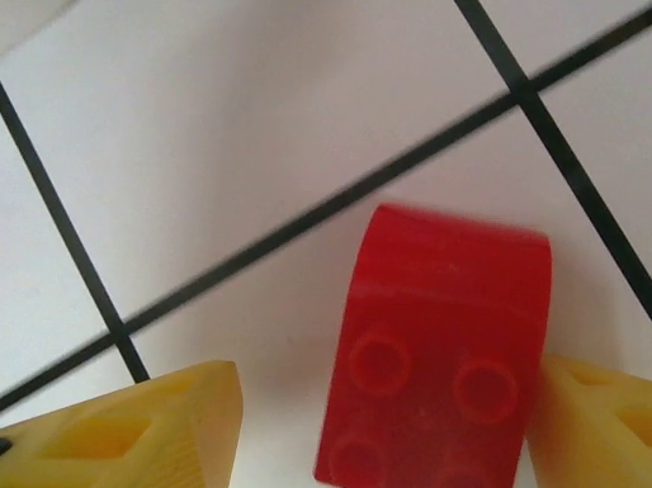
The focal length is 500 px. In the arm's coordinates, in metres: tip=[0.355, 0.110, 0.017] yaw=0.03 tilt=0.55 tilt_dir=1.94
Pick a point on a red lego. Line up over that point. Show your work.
Red lego: pixel (438, 364)
Spot straight below the gripper: (378, 386)
Error right in the image ≈ 0.012 m
Error up in the image ≈ 0.009 m
Image right, in the arm's axes = (cos(yaw), sin(yaw)) = (cos(0.03), sin(0.03)) = (1.000, 0.030)
Image up, in the arm's axes = (-sin(yaw), cos(yaw)) = (-0.030, 1.000)
Move = error right × image right + error up × image up = 0.012 × (1.000, 0.030) + 0.009 × (-0.030, 1.000) = (0.012, 0.009) m
Target = tip + move = (0.355, 0.110) + (0.012, 0.009) = (0.367, 0.119) m
Length of the move = √(0.012² + 0.009²) = 0.015 m
Lined up to begin with (within 0.02 m)? 0.015 < 0.02, so yes
